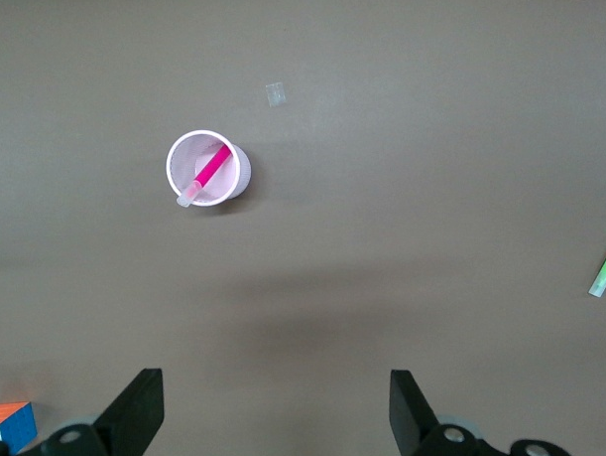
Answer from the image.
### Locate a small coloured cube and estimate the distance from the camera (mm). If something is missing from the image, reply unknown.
(7,427), 572 millimeters

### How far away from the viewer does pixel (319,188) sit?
553 millimeters

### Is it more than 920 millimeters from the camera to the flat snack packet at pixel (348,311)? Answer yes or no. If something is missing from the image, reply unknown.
unknown

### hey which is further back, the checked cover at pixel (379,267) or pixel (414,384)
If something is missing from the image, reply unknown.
unknown

